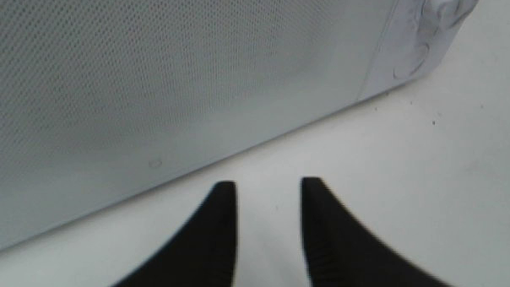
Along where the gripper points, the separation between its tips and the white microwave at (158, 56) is 0.10 m.
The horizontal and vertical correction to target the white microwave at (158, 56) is 0.05 m to the left and 0.03 m up.
